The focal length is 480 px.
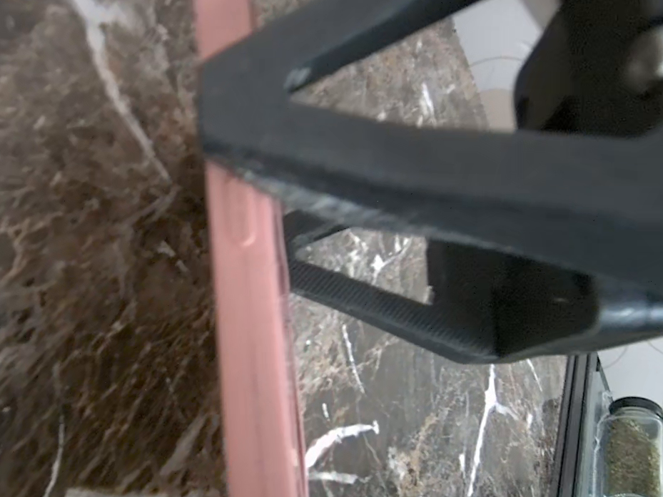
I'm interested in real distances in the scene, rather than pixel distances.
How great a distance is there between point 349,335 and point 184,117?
0.329 ft

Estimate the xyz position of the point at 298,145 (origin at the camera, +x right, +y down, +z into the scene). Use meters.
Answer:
(-0.006, -0.015, 0.081)

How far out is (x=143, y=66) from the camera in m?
0.14

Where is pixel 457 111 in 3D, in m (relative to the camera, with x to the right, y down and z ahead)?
(0.076, -0.079, 0.341)

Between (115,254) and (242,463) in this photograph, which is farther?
(115,254)

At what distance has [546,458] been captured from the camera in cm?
36.0

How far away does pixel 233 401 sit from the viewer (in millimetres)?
71

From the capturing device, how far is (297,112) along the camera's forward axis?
0.08 metres

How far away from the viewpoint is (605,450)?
17.76 inches

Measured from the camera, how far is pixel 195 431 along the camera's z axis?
0.409 ft

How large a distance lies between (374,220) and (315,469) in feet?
0.36

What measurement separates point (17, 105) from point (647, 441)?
514 mm

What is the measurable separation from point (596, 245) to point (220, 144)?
0.06m

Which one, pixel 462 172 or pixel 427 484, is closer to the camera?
pixel 462 172

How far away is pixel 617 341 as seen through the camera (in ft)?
0.35

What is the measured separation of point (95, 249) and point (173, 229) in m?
0.03

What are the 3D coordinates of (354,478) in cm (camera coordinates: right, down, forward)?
(0.8, 8.3, 17.9)

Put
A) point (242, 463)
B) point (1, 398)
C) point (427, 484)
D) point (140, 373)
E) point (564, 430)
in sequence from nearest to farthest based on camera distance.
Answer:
point (242, 463) → point (1, 398) → point (140, 373) → point (427, 484) → point (564, 430)

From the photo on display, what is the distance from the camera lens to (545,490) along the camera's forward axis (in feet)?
1.14

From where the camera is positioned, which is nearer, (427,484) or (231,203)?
(231,203)

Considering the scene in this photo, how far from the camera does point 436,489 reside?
0.23 metres

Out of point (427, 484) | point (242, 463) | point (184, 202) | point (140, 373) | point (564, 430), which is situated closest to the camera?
point (242, 463)

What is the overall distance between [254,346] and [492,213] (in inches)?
1.56
